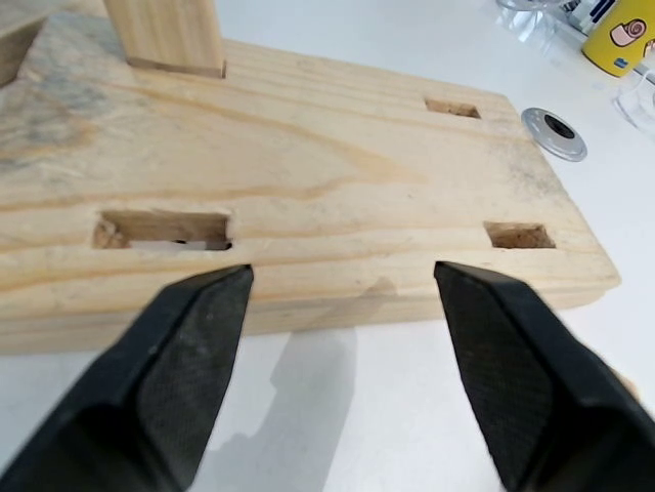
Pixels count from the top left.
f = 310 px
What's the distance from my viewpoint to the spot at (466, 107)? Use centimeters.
18.3 centimetres.
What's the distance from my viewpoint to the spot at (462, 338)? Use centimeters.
8.5 centimetres.
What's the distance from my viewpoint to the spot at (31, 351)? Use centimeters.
8.9 centimetres.
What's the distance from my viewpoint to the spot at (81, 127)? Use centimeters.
10.3 centimetres.
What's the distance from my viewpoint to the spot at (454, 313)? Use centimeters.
9.0 centimetres.
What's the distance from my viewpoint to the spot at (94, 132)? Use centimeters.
10.3 centimetres.
